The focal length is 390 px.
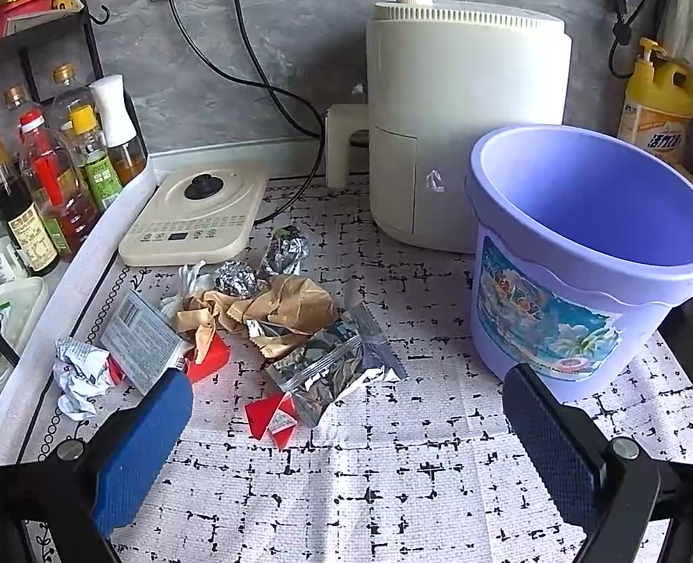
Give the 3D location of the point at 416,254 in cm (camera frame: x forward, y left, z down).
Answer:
(42.8, -7.7, -2.9)

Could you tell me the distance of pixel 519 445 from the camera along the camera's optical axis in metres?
0.260

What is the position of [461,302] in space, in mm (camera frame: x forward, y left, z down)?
(374, -112, 21)

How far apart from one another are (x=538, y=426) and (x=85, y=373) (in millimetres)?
329

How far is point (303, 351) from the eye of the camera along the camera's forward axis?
12.27 inches

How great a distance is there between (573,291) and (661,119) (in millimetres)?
500

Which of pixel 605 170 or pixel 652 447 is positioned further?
pixel 605 170

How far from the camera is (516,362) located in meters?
0.265

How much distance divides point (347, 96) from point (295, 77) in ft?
0.264

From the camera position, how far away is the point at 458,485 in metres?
0.245

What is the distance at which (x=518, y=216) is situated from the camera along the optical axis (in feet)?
0.627

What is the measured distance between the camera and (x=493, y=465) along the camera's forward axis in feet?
0.828

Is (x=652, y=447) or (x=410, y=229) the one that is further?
(x=410, y=229)

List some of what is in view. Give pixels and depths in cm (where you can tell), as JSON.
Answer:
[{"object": "grey flat box", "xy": [142, 337], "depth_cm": 31.2}, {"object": "empty purple bucket", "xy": [589, 252], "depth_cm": 16.6}, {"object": "small red carton", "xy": [273, 416]}, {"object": "white air fryer", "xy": [465, 112], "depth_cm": 30.4}]

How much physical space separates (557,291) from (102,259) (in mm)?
507

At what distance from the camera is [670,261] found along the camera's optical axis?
0.764 feet

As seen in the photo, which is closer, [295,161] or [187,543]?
[187,543]

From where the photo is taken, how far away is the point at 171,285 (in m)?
0.415
